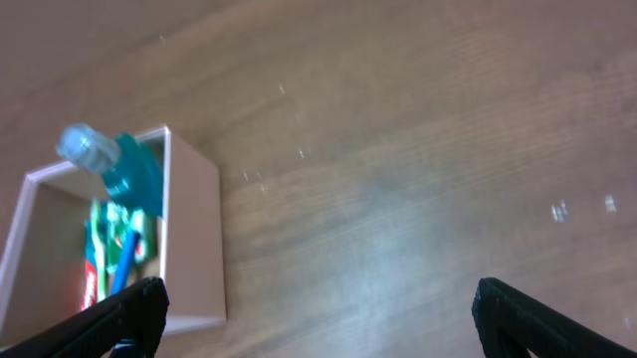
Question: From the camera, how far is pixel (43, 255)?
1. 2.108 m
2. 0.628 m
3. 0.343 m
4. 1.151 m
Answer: 3

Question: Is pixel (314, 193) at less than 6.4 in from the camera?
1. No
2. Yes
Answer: 1

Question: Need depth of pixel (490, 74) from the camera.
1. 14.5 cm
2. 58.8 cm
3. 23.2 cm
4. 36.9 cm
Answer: 4

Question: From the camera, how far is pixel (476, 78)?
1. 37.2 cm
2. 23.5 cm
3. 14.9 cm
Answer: 1

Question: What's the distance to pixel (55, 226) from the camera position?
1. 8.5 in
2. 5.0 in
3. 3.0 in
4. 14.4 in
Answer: 4

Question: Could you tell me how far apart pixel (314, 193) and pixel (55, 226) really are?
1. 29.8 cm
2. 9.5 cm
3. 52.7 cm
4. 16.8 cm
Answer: 1

